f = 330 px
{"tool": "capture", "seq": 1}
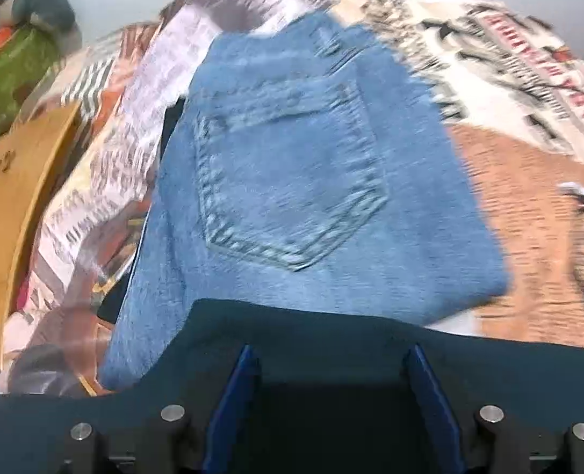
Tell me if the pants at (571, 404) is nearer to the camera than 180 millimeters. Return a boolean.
True
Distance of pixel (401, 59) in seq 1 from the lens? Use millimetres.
221 millimeters
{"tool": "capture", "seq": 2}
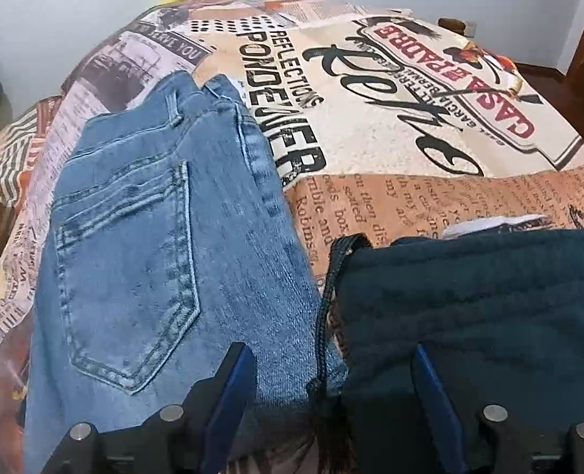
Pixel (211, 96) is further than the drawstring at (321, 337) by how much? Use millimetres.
115 millimeters
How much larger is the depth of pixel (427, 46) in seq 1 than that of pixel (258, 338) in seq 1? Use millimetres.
215 millimeters
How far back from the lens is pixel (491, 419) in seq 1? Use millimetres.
60 millimeters
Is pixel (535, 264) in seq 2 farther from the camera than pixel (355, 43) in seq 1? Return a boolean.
False
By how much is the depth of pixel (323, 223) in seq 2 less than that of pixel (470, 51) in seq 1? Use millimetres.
135 millimeters
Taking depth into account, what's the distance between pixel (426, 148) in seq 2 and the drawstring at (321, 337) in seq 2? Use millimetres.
200 millimeters
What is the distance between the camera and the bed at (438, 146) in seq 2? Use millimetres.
259 millimeters
